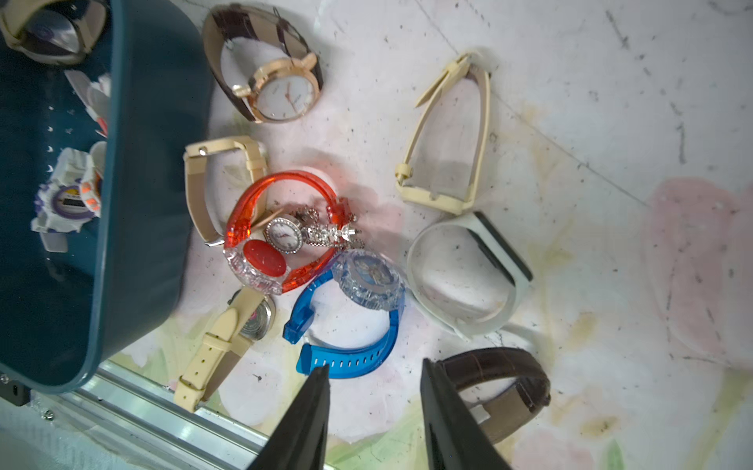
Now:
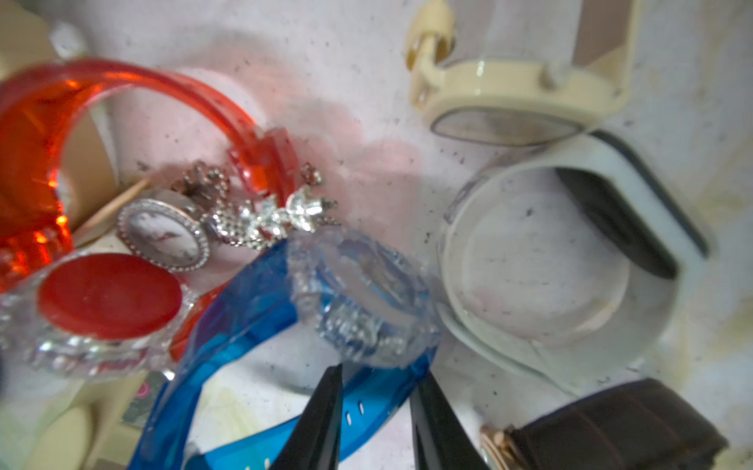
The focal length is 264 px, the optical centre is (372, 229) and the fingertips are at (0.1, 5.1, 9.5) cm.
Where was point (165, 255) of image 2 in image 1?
[280, 244]
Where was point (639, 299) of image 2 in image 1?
[509, 300]
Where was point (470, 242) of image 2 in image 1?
[427, 259]
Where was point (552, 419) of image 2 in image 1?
[459, 357]
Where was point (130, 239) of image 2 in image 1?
[268, 235]
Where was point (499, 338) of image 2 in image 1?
[435, 310]
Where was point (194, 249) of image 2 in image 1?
[294, 243]
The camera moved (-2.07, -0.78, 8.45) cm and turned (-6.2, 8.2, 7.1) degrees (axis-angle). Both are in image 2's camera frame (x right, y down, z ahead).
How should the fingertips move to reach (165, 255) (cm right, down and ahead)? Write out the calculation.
Same point in image 1: (280, 244)
Lens distortion: small
Without the rotation = (280, 244) rotated by (6.2, -8.2, -7.1) degrees = (236, 230)
Shift in x = 236 - 165 = 71 px
Pixels from centre = 236 - 372 = -136 px
Depth = (focal length · move right - pixels from centre · move ahead) / shift = (264 · (-2.07) - (-136) · 8.45) / 71 = (-546.48 - (-1149.2)) / 71 = 602.72 / 71 = 8.5 cm
Right of the camera = (x - centre x) · depth / focal length = (165 - 372) · 8.5 / 264 = -6.7 cm
Down from the camera = (y - centre y) · depth / focal length = (255 - 229) · 8.5 / 264 = 0.8 cm
From the fingertips = (right, down, depth) - fingertips = (-6.7, 0.8, 8.5) - (0.1, 5.1, 9.5) = (-6.8, -4.3, -1.0) cm
Would closing now pinch that exact spot? no
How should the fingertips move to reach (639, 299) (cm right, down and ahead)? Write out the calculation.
Same point in image 1: (509, 300)
Lens distortion: small
Without the rotation = (509, 300) rotated by (6.2, -8.2, -7.1) degrees = (467, 253)
Shift in x = 467 - 639 = -172 px
Pixels from centre = 467 - 372 = 95 px
Depth = (focal length · move right - pixels from centre · move ahead) / shift = (264 · (-2.07) - 95 · 8.45) / (-172) = (-546.48 - 802.75) / (-172) = -1349.23 / (-172) = 7.8 cm
Right of the camera ≈ 7.9 cm
Down from the camera ≈ 1.9 cm
From the fingertips = (right, down, depth) - fingertips = (7.9, 1.9, 7.8) - (0.1, 5.1, 9.5) = (7.8, -3.2, -1.7) cm
Would closing now pinch that exact spot? no
